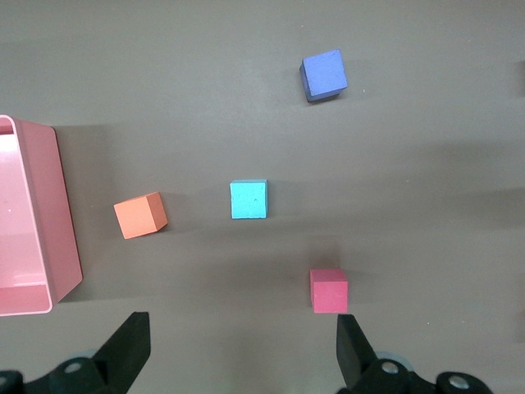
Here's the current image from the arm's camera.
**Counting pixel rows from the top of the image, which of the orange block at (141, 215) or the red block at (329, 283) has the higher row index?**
The red block

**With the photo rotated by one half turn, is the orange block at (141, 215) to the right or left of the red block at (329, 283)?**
Right

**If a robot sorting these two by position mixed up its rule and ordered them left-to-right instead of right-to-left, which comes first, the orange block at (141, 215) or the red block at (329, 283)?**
The orange block

